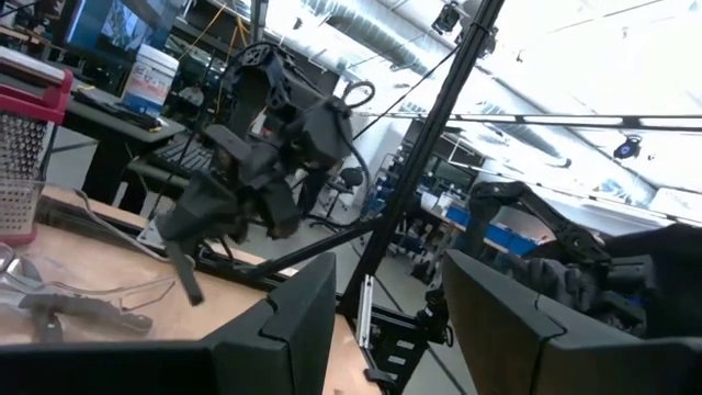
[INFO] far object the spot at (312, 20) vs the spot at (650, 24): spot at (312, 20)
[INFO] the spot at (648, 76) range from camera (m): 3.6
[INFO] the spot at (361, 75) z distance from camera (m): 5.2
